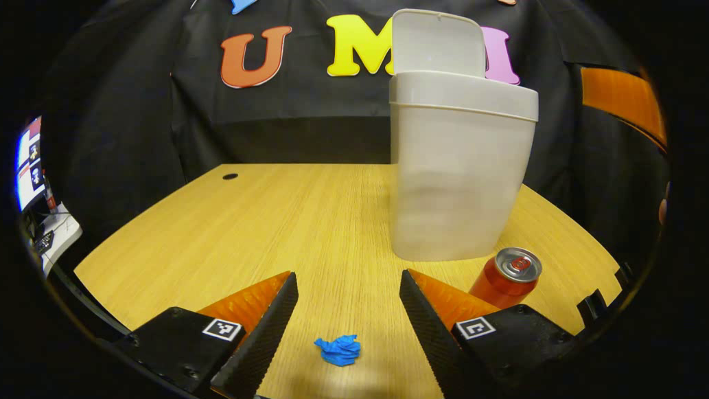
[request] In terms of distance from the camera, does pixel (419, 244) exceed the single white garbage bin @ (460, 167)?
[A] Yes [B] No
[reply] [A]
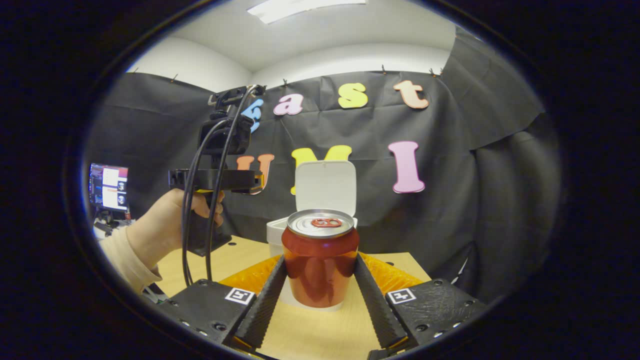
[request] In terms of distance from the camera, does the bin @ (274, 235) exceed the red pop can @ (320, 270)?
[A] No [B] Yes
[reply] [B]
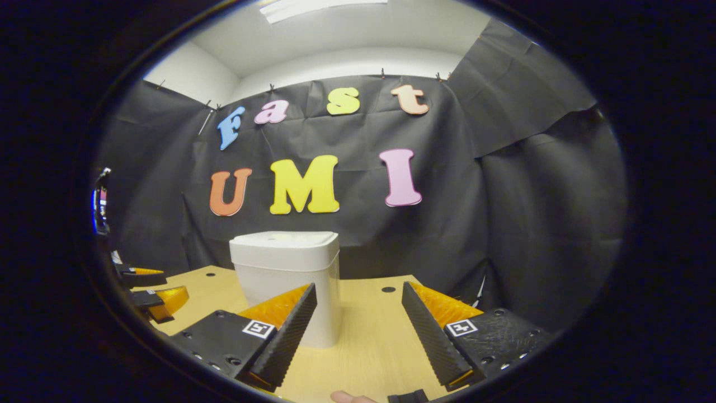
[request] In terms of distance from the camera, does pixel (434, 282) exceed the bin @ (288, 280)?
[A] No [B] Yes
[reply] [B]
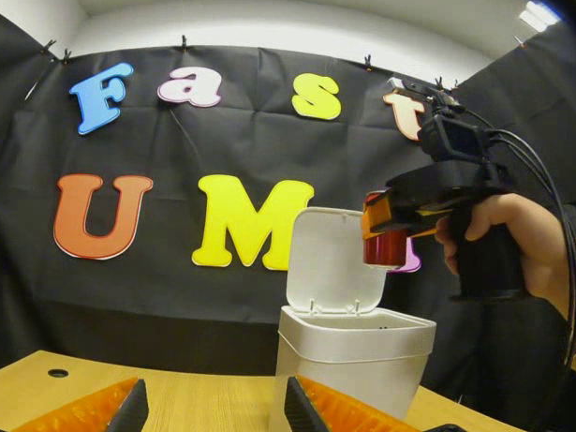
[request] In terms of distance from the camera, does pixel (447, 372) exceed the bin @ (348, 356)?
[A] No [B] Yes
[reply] [B]
